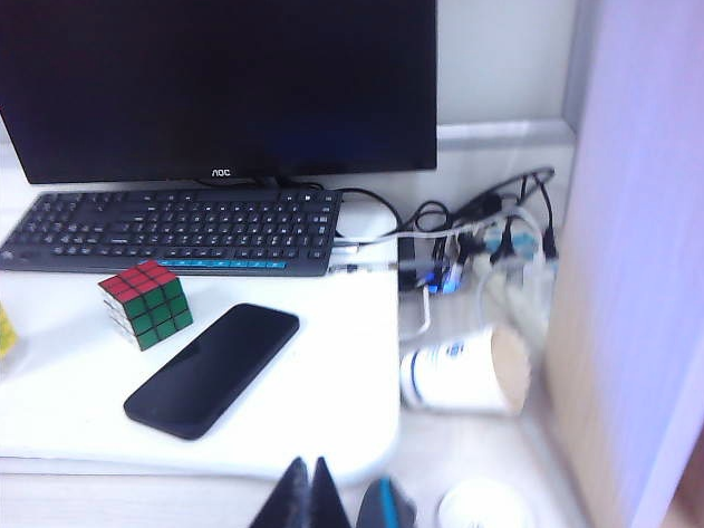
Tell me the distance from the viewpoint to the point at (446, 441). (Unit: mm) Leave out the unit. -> 442
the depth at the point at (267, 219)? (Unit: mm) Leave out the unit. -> 642
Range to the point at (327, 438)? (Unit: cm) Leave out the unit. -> 38.5
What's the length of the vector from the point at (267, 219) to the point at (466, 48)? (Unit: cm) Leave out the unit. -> 34.7
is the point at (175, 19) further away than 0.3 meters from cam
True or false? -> true
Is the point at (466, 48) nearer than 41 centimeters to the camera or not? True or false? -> false
